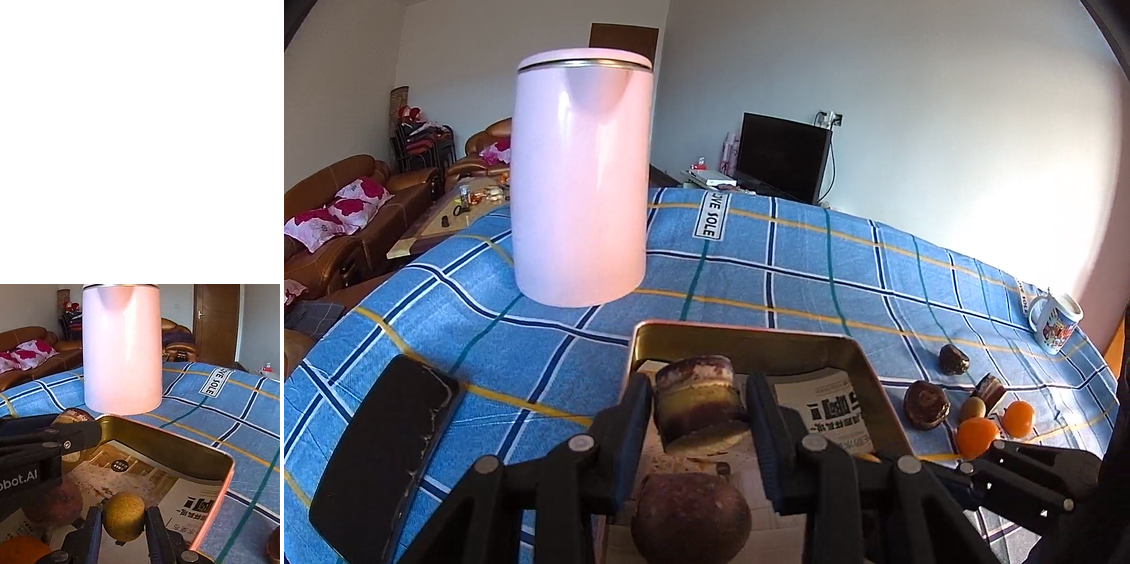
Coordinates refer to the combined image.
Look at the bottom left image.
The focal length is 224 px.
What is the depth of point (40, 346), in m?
2.529
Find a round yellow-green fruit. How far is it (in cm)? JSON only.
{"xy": [123, 520], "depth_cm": 10.9}
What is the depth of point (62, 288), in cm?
338.3
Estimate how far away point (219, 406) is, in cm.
34.5
